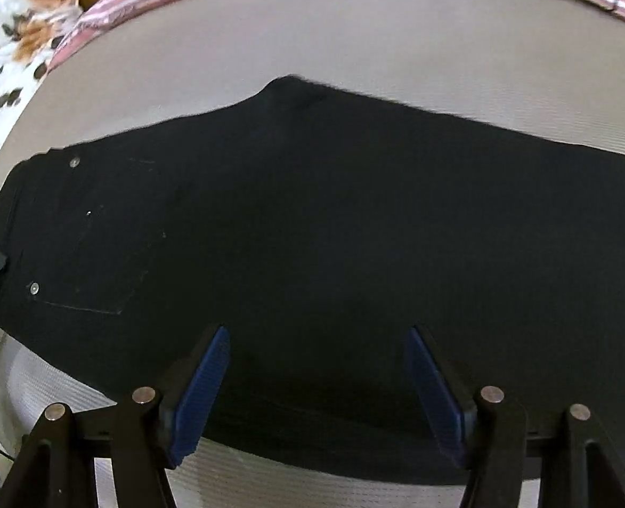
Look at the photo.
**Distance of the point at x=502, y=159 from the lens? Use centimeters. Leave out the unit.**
17.1

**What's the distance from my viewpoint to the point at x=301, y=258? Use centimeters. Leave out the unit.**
17.6

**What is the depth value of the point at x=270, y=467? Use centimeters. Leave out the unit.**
14.0

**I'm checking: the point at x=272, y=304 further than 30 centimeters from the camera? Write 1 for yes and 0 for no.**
0

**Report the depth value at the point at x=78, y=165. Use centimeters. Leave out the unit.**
24.6

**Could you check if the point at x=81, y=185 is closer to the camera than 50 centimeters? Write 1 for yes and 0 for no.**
1

